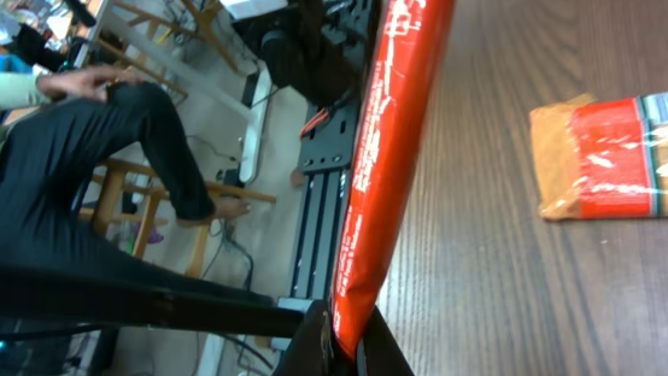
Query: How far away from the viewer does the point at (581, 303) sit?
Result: approximately 25.8 cm
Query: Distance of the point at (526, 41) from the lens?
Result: approximately 36.0 cm
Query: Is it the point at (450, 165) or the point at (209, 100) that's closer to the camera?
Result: the point at (450, 165)
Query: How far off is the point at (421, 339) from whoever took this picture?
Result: approximately 31.5 cm
